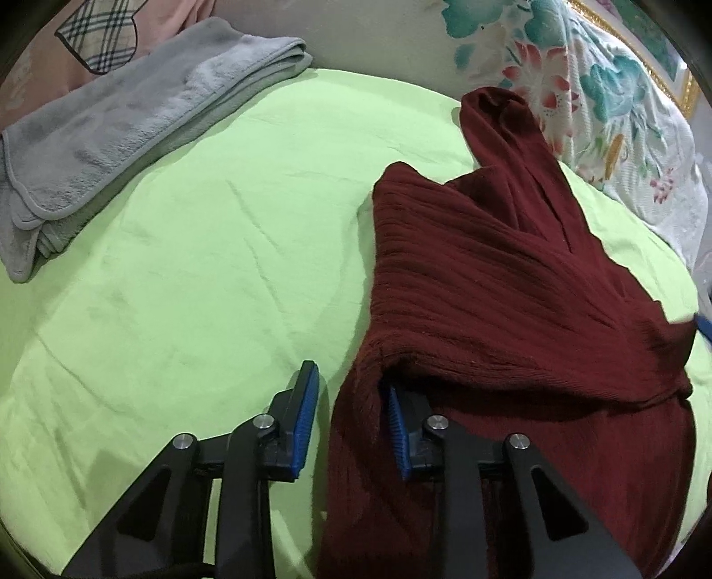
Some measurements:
Query: please estimate depth for the light green bed sheet at (200, 267)
Result: 14.2 centimeters
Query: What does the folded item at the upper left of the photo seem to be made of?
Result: It seems to be made of a soft, fluffy fabric.
Query: Is the dark red ribbed sweater at (489, 276) nearer than 40 centimeters to the camera or not? Yes or no?
Result: yes
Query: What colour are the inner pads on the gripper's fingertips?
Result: The inner pads on the fingertips are blue.
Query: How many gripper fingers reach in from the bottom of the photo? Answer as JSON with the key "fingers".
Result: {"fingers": 2}
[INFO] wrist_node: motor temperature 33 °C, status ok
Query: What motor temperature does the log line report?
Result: The log line reports a motor temperature of 33 °C.
Query: Is the camera more than 6 centimeters away from the point at (454, 361)? Yes or no?
Result: yes
